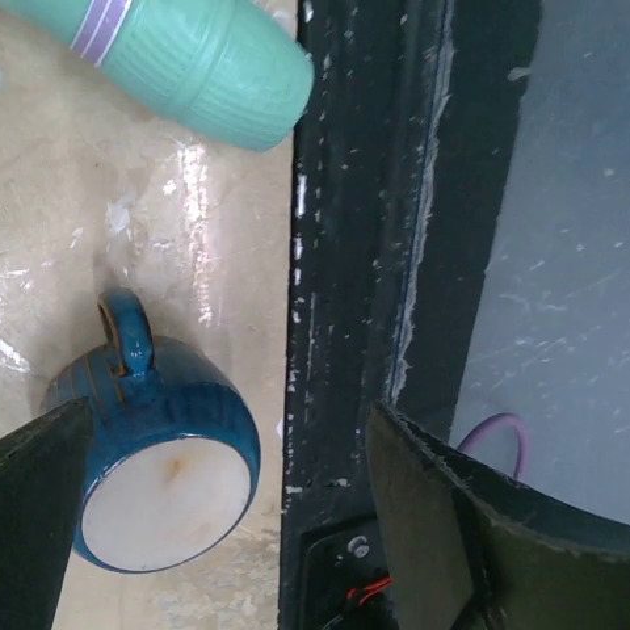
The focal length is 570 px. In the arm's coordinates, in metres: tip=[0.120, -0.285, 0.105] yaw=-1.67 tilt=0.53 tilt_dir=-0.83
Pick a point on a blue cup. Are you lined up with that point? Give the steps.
Blue cup: at (175, 456)
Where the gripper would land: (150, 280)
Offset right in the image ≈ -0.007 m (measured parallel to the ground, though from here the point appears right of the landing spot)
Offset up in the image ≈ -0.039 m
Image right, in the arm's axes = (cos(yaw), sin(yaw)) = (cos(-1.67), sin(-1.67)) = (-0.099, -0.995)
Image up, in the arm's axes = (-sin(yaw), cos(yaw)) = (0.995, -0.099)
Move = offset right × image right + offset up × image up = -0.007 × (-0.099, -0.995) + (-0.039) × (0.995, -0.099) = (-0.038, 0.011) m
Goal = tip + move = (0.120, -0.285) + (-0.038, 0.011) = (0.082, -0.274) m
Length of the move = √((-0.038)² + 0.011²) = 0.040 m
Lined up (within 0.02 m)? 0.040 ≥ 0.02, so no
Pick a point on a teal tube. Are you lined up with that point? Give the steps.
Teal tube: at (198, 55)
Where the gripper would land: (150, 280)
Offset right in the image ≈ 0.010 m
Offset up in the image ≈ 0.084 m
Image right, in the arm's axes = (cos(yaw), sin(yaw)) = (cos(-1.67), sin(-1.67)) = (-0.099, -0.995)
Image up, in the arm's axes = (-sin(yaw), cos(yaw)) = (0.995, -0.099)
Move = offset right × image right + offset up × image up = 0.010 × (-0.099, -0.995) + 0.084 × (0.995, -0.099) = (0.083, -0.018) m
Goal = tip + move = (0.120, -0.285) + (0.083, -0.018) = (0.203, -0.303) m
Length of the move = √(0.083² + (-0.018)²) = 0.085 m
Lined up (within 0.02 m)? 0.085 ≥ 0.02, so no
